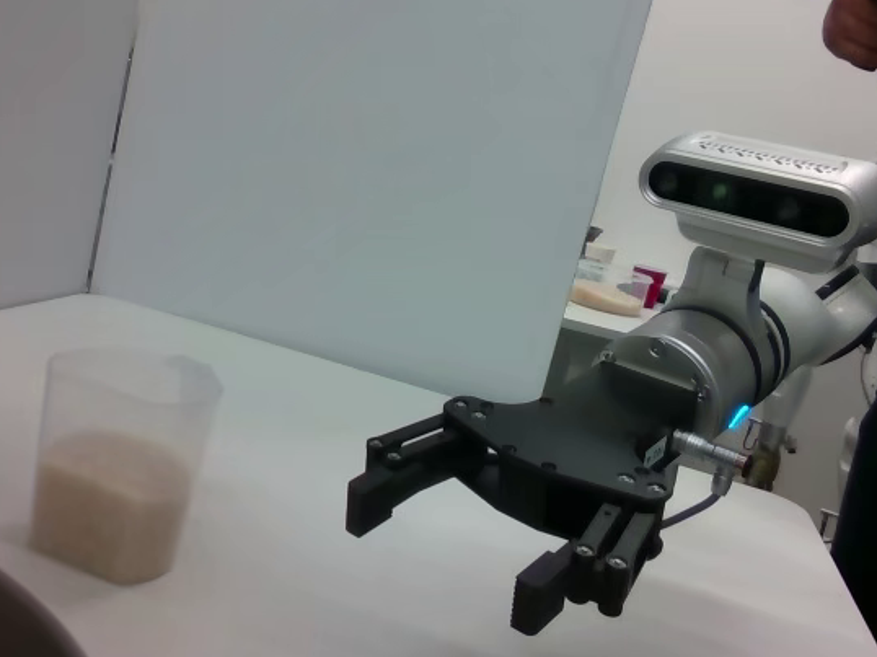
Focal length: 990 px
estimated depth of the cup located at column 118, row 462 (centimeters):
37.4
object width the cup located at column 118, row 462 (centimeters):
6.2
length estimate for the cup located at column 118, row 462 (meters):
0.092
